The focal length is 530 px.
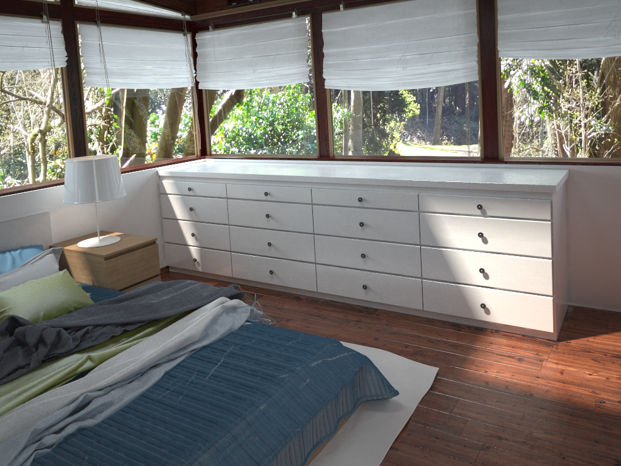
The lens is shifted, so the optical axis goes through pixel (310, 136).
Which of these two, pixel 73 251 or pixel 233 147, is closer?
pixel 73 251

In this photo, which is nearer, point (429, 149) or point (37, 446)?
point (37, 446)

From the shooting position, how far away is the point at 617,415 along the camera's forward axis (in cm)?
226

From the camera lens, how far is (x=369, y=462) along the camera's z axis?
6.72 feet

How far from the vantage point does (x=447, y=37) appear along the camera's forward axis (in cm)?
371

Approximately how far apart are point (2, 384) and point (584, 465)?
2252 millimetres

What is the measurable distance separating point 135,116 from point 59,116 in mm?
686

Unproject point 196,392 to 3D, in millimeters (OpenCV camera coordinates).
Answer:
(-445, 1001, 2070)

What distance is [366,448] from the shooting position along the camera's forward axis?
7.00 feet

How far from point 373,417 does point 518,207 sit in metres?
1.37

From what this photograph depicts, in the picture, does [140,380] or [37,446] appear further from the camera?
[140,380]

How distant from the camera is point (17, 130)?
3.64 meters

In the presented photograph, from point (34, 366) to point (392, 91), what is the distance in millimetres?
2878

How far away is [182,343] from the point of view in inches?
92.9

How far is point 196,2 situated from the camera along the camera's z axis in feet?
16.7

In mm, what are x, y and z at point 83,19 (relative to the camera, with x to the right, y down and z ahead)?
(-1741, -905, 4067)

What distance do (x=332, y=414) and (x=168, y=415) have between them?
0.65 meters

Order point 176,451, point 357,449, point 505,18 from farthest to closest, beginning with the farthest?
point 505,18 > point 357,449 > point 176,451

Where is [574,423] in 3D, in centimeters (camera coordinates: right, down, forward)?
(111, 120, 222)

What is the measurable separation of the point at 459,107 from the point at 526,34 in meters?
0.67

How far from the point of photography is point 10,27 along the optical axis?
3574 millimetres

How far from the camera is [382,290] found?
345 centimetres

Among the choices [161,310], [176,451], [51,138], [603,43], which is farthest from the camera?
[51,138]
